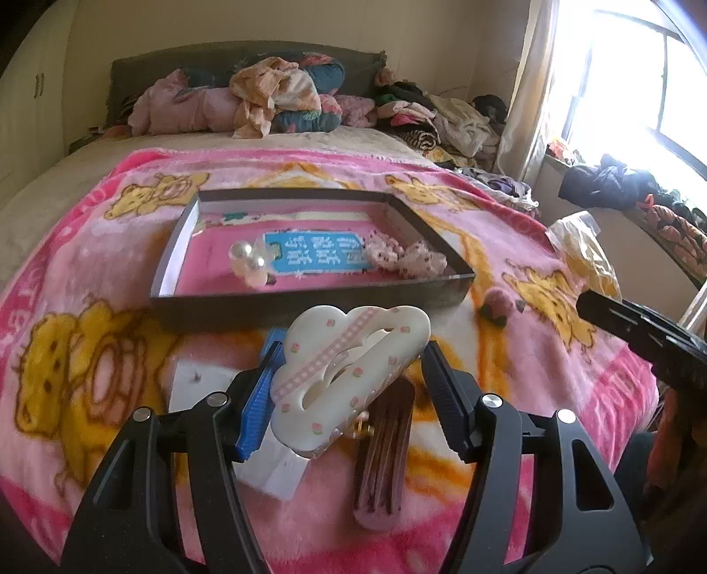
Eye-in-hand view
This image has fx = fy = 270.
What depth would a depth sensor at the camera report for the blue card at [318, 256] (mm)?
298
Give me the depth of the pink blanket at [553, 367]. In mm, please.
220
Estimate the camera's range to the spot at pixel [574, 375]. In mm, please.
211
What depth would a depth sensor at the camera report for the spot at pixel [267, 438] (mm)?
132
